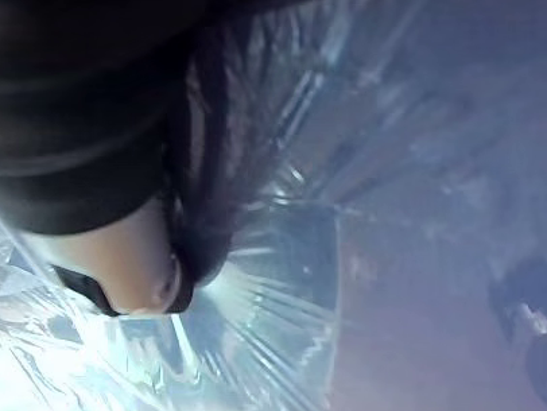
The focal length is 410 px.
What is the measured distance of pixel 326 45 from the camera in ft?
0.22

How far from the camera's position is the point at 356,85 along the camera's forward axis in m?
0.07

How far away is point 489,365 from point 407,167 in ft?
0.15

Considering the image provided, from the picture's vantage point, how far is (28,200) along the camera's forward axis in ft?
0.25

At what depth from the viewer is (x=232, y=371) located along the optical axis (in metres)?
0.14

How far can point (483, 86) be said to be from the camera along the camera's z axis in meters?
0.06

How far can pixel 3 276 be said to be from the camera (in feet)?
0.57

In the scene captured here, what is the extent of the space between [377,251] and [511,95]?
1.42 inches

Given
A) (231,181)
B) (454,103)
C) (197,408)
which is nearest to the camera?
(454,103)

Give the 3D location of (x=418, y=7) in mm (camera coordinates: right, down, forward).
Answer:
(22, -30, 61)

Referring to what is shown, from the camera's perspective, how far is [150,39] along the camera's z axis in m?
0.06

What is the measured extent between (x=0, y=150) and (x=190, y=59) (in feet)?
0.12

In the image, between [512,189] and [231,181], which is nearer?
[512,189]

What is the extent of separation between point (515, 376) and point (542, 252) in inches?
1.25

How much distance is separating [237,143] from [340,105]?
0.03 meters

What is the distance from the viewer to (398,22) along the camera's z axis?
6.2 centimetres

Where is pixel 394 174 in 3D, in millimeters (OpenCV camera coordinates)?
(21, -6, 72)

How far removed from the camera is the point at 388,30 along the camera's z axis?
6.3 cm

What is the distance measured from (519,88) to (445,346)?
54mm

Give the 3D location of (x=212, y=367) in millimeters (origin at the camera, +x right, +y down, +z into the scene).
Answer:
(-21, 54, 139)

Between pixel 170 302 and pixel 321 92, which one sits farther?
pixel 170 302

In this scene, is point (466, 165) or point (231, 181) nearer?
point (466, 165)

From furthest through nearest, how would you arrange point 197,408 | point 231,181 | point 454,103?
point 197,408 > point 231,181 > point 454,103
